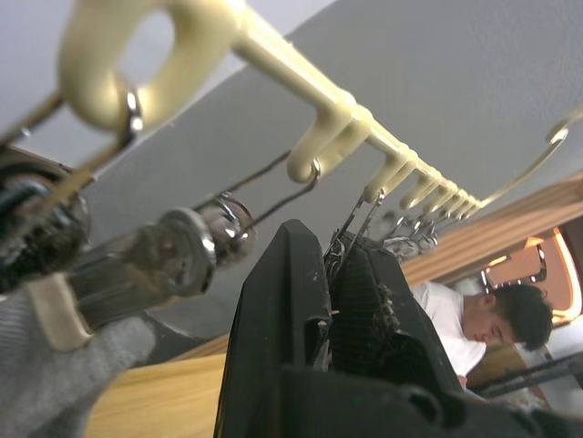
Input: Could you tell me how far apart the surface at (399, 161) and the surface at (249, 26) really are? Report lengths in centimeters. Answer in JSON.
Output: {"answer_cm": 7.5}
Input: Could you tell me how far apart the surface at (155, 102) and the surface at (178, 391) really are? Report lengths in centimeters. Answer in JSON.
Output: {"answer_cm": 30.9}
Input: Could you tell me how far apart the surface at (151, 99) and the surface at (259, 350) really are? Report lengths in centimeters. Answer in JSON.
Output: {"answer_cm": 5.0}
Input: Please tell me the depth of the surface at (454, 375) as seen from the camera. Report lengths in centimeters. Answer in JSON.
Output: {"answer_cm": 6.1}
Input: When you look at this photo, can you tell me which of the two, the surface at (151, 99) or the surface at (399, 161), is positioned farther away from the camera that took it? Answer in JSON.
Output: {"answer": "surface at (399, 161)"}
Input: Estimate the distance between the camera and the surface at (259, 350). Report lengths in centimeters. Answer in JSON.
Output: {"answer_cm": 6.2}
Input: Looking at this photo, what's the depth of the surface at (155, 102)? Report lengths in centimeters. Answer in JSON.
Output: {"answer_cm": 6.8}
